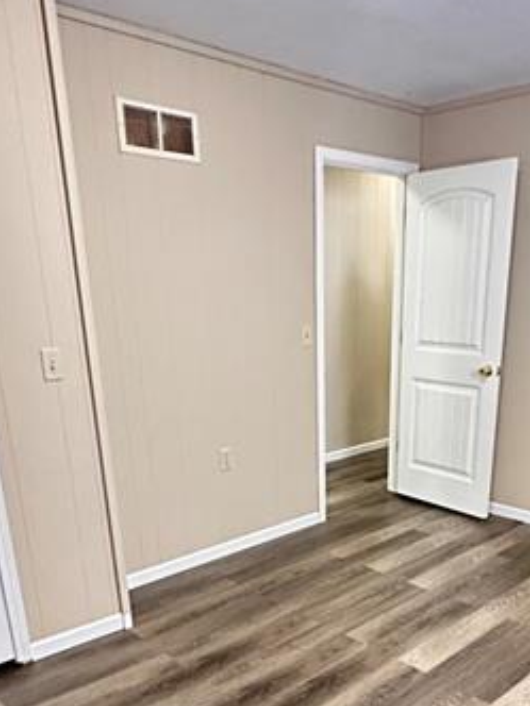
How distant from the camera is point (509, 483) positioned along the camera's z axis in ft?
13.0

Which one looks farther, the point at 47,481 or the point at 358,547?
the point at 358,547

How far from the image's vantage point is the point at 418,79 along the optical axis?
12.8 ft

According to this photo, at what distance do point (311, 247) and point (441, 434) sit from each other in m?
1.41

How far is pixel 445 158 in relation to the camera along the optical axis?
437cm

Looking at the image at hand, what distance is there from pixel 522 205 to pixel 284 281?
1.44 meters

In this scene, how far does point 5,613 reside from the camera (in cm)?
248

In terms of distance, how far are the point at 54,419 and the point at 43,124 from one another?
1.01 m

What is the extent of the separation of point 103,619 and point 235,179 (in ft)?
7.26

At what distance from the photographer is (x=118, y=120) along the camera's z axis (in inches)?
126

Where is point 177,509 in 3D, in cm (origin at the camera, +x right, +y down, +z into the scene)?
(-45, 84, 338)

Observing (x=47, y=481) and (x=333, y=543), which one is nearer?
(x=47, y=481)

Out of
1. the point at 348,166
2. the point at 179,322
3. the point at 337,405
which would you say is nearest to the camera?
the point at 179,322

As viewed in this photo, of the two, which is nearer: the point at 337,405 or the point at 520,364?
the point at 520,364

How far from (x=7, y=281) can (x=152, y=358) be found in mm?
882

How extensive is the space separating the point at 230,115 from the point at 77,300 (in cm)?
139

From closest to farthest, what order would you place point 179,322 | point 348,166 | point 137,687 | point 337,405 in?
1. point 137,687
2. point 179,322
3. point 348,166
4. point 337,405

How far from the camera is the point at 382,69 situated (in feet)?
12.2

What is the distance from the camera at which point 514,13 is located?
300 centimetres

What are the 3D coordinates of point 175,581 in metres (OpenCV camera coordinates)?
(-0.46, 1.19, 3.25)

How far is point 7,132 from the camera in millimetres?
2538

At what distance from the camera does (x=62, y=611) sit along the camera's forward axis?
103 inches

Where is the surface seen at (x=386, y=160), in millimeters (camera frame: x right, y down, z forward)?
(748, -1068, 4273)
